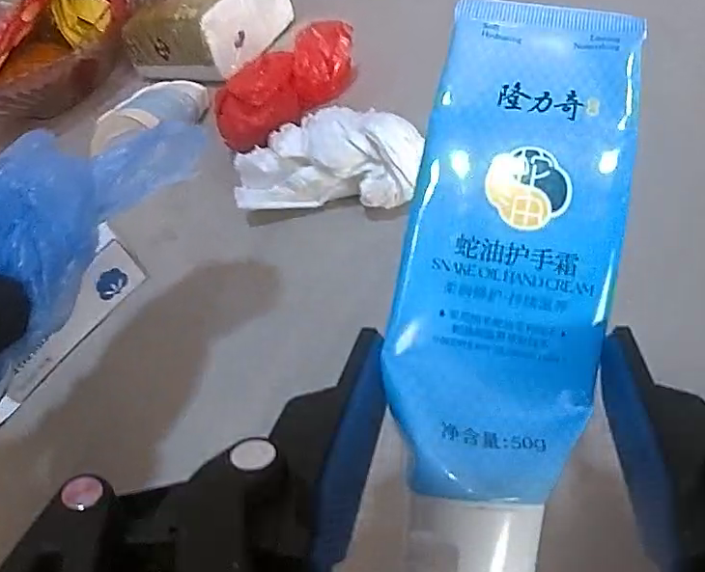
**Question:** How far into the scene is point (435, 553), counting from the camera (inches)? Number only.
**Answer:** 4.3

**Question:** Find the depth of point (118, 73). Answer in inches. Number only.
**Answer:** 19.8

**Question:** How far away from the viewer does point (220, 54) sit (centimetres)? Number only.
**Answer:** 38.4

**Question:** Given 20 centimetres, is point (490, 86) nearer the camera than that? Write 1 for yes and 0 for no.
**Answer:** 1

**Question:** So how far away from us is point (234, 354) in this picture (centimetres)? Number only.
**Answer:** 24.3

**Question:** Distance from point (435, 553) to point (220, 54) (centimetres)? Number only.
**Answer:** 36.3

